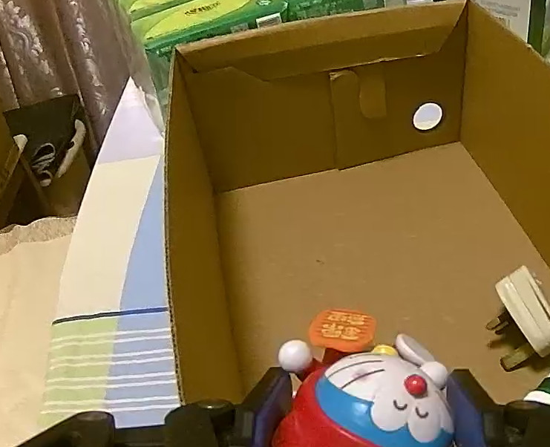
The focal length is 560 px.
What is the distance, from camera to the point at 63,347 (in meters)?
0.355

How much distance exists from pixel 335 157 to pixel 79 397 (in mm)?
256

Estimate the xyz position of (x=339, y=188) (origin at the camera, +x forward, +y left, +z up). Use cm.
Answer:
(41.9, -4.9, 2.6)

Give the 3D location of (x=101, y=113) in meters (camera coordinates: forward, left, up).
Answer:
(1.683, 0.559, 0.344)

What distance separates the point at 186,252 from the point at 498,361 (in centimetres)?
18.3

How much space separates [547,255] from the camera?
32.9cm

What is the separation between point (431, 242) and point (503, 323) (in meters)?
0.091

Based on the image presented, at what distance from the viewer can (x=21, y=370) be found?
2.239ft

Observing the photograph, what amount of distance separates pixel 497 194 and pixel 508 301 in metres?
0.139

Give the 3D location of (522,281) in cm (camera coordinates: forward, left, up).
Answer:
(27.3, -13.1, -3.1)

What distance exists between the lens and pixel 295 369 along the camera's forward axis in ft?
0.496

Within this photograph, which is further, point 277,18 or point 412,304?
point 277,18

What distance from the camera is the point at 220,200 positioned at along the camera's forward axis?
428 millimetres

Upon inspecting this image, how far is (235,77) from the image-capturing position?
372mm

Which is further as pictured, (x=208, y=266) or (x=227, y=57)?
(x=227, y=57)

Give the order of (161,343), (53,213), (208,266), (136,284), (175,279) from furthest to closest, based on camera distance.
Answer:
(53,213) → (136,284) → (161,343) → (208,266) → (175,279)

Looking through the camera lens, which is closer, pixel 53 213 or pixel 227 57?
pixel 227 57

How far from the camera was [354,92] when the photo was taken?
0.389 m

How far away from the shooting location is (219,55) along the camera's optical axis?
358 millimetres

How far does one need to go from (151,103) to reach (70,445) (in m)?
0.454

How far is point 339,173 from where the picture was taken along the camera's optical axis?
0.431 meters

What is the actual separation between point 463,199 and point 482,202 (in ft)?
0.048

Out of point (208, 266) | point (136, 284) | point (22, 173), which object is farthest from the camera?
point (22, 173)
